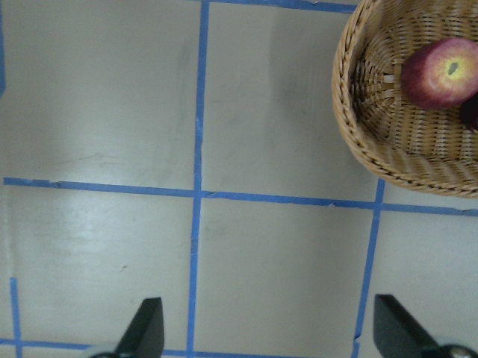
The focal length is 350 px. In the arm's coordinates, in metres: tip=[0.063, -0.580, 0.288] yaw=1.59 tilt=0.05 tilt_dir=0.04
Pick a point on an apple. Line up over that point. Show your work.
Apple: at (438, 74)
Where the gripper would land: (250, 192)
Error right in the picture ≈ 0.191 m
Error up in the picture ≈ 0.134 m
Picture right, in the arm's axes = (cos(yaw), sin(yaw)) = (cos(1.59), sin(1.59)) = (-0.019, 1.000)
Picture up, in the arm's axes = (-sin(yaw), cos(yaw)) = (-1.000, -0.019)
Move = error right × picture right + error up × picture up = 0.191 × (-0.019, 1.000) + 0.134 × (-1.000, -0.019) = (-0.138, 0.188) m
New position = tip + move = (0.063, -0.580) + (-0.138, 0.188) = (-0.075, -0.392) m
Length of the move = √((-0.138)² + 0.188²) = 0.233 m
Lined up before moving (within 0.02 m)? 0.233 ≥ 0.02, so no
